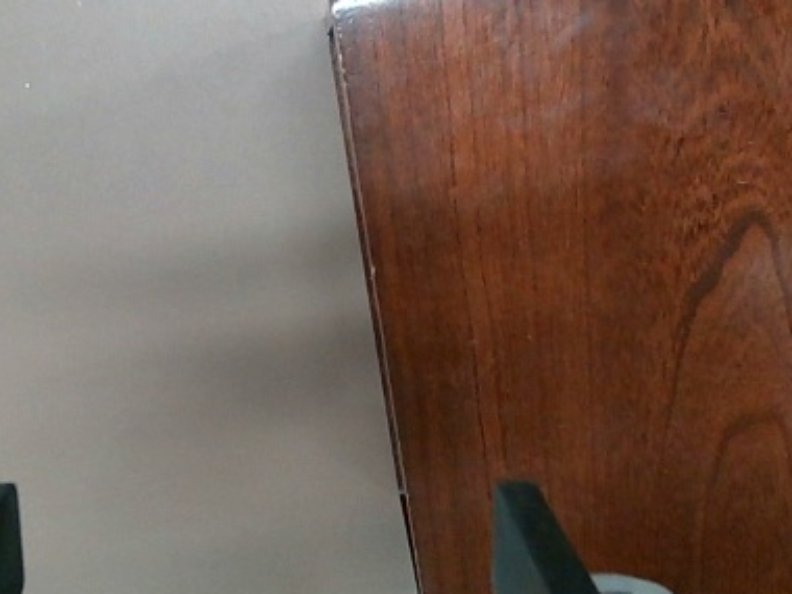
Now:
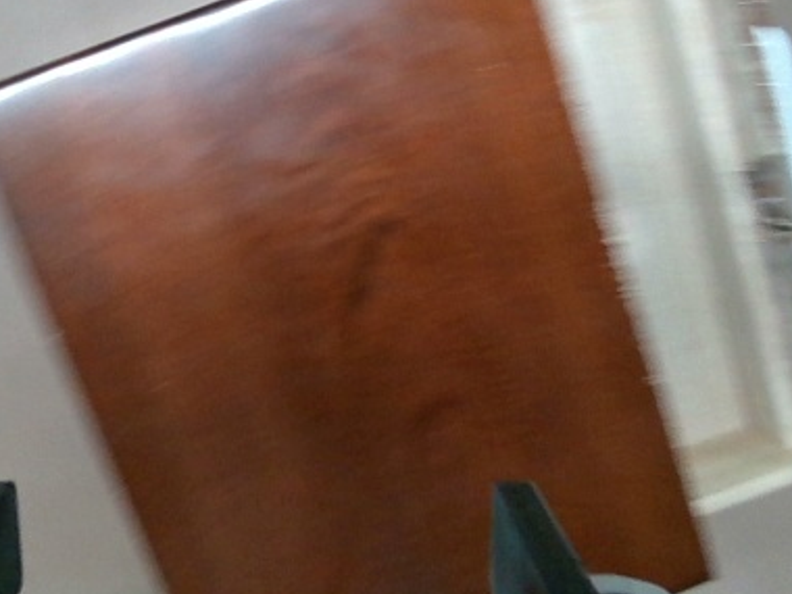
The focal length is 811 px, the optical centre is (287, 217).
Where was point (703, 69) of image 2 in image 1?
out of view
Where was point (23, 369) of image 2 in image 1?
[222, 290]
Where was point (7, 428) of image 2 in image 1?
[192, 346]
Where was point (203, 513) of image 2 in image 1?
[481, 482]
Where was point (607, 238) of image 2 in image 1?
out of view
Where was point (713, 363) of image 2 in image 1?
out of view
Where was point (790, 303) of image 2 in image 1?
out of view
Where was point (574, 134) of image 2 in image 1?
out of view
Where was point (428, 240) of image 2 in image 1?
out of view
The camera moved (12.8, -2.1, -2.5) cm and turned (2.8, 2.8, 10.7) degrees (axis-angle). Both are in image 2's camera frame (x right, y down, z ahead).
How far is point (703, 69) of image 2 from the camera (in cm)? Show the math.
Match in image 1: out of view, so can't triangulate
Depth by eye ~ 42.2 cm
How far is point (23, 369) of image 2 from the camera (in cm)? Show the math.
Match in image 1: (222, 290)
Lens distortion: small
Corrected for the turn = (222, 290) rotated by (-2.8, -2.8, -10.7) degrees = (200, 345)
Disparity in x = 200 - 23 = 177 px
Pixels from centre = 200 - 287 = -87 px
Depth = (focal length * move right - pixels from centre * move ahead) / disparity = (811 * 12.8 - (-87) * (-2.5)) / 177 = (10380.8 - 217.5) / 177 = 10163.3 / 177 = 57.4 cm
